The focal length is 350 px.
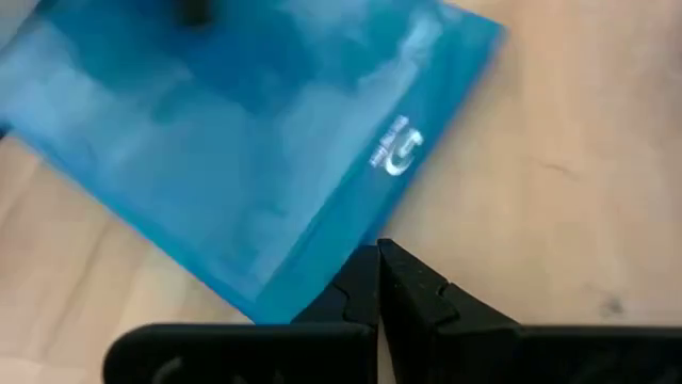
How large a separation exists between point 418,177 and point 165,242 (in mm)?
85

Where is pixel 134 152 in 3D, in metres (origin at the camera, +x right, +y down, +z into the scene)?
(-0.080, -0.016, 0.132)

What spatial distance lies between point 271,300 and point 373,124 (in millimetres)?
63

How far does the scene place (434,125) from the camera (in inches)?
4.19

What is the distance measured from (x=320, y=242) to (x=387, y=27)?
8.0 centimetres

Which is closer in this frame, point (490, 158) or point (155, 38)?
point (490, 158)

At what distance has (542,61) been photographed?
0.10 meters

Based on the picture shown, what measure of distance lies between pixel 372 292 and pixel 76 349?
0.10 meters

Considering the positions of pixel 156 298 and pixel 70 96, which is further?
pixel 70 96

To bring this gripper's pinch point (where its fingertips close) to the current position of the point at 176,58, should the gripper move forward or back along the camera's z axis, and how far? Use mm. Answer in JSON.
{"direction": "forward", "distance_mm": 32}

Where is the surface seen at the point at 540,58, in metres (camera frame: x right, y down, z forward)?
(0.060, -0.041, 0.105)

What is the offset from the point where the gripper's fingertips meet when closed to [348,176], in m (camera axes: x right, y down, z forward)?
(-0.009, -0.024, 0.001)

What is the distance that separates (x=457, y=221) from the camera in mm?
92

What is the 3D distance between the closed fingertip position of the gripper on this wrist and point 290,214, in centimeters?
3.0

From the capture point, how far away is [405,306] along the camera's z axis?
0.07 meters

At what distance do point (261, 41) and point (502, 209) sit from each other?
4.25 inches

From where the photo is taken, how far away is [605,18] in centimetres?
10.4

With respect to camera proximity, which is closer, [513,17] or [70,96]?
[513,17]

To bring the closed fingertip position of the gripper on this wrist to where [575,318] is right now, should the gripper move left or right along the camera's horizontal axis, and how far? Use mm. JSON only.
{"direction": "right", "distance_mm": 40}

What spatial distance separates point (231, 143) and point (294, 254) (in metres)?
0.05

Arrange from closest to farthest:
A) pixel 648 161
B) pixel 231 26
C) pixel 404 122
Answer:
pixel 648 161
pixel 404 122
pixel 231 26

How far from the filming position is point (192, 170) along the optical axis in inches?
4.89

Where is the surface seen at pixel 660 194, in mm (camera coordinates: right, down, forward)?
(74, 0, 81)

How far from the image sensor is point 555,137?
0.308ft

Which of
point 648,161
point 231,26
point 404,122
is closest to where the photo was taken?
point 648,161

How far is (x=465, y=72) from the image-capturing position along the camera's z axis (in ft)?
0.36

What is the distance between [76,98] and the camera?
5.70 inches
